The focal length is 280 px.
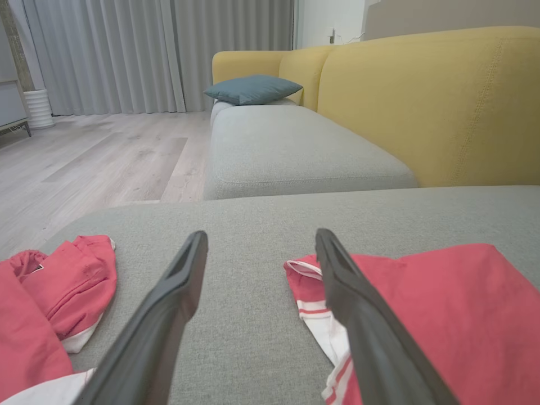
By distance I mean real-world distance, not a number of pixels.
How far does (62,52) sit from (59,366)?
4105 millimetres

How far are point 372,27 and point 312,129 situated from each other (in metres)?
1.040

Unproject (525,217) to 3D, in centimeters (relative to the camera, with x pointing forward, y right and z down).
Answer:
(42.1, 39.2, 2.4)

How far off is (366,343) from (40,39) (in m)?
4.358

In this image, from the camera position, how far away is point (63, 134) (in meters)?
2.485

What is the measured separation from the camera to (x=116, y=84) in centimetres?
330.6

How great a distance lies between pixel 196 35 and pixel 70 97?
5.632 feet

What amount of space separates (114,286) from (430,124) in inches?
31.64

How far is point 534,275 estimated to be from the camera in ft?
0.990

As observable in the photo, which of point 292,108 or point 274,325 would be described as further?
point 292,108

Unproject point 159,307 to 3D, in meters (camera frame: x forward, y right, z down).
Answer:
(0.067, -0.028, 0.027)

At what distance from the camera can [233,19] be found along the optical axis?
3244 mm

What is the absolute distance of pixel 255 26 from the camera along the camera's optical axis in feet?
10.878

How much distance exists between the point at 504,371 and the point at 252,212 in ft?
1.107

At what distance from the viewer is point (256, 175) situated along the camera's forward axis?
679mm

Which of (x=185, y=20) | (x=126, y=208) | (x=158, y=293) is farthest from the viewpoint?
(x=185, y=20)

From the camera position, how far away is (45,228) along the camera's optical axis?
1.066 m

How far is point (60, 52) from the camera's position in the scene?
307.0cm

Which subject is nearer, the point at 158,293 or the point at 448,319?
the point at 158,293

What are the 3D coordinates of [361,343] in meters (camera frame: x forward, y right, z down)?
(0.068, 0.023, 0.036)

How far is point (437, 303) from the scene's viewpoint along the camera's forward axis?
232mm

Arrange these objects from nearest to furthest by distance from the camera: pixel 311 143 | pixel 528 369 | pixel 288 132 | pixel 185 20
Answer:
pixel 528 369 < pixel 311 143 < pixel 288 132 < pixel 185 20
